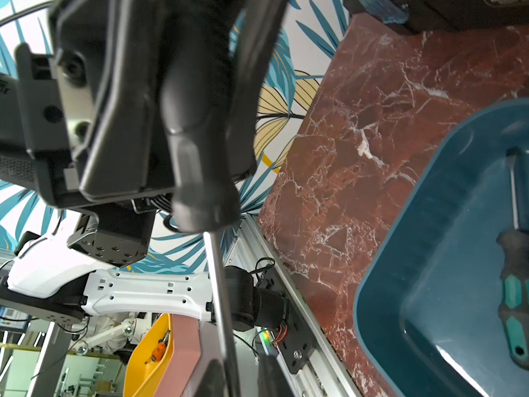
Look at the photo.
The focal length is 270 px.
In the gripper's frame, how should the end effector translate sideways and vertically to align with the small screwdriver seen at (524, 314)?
216 millimeters to the right / 67 millimeters down
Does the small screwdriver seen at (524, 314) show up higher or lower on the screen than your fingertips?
higher
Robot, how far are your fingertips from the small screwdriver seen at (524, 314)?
around 244 millimeters
